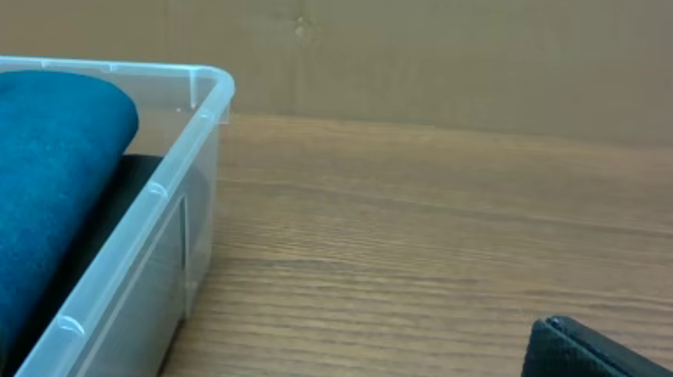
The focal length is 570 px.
Input: checking depth order, the surface at column 250, row 54 or the surface at column 446, row 252 nearer the camera?
Output: surface at column 446, row 252
Input: depth from camera for the surface at column 383, row 365
Measure in millimeters. Just the number.
Output: 339
Input: Which has the larger depth value, the surface at column 149, row 159 or the surface at column 378, row 74?
Output: surface at column 378, row 74
Input: Please tell me whether the surface at column 152, row 320 or the surface at column 465, row 138 is farther from the camera.
Output: surface at column 465, row 138
